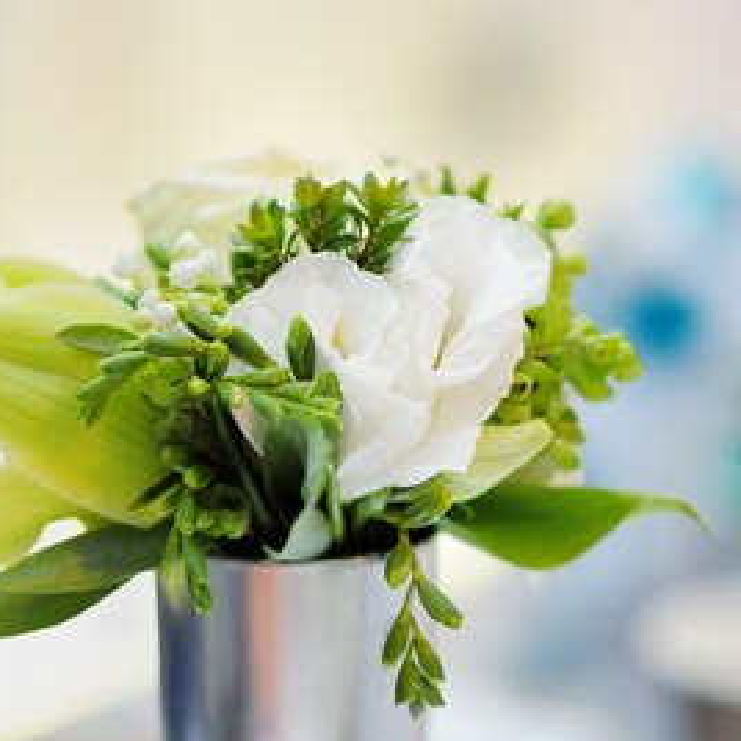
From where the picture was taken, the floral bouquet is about 69.2 centimeters away.
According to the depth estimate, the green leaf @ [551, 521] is 75.6 centimeters from the camera.
